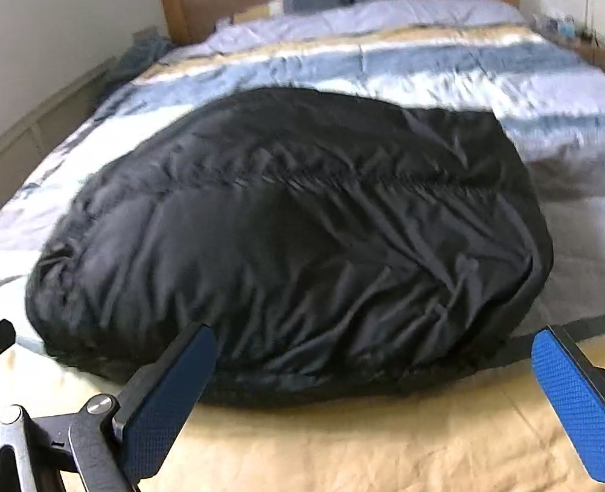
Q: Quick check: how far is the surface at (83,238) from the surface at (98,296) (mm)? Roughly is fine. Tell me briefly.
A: Looks like 90 mm.
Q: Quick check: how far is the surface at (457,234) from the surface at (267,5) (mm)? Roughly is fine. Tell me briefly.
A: Looks like 1731 mm.
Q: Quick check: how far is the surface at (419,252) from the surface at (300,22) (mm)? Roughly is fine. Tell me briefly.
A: Looks like 1467 mm.
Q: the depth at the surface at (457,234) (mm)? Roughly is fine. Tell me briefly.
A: 258 mm or so.
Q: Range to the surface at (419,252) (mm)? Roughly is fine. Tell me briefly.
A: Estimated at 254 mm.
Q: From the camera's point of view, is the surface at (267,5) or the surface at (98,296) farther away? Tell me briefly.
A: The surface at (267,5), it's more distant.
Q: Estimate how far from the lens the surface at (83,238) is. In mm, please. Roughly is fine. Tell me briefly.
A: About 328 mm.
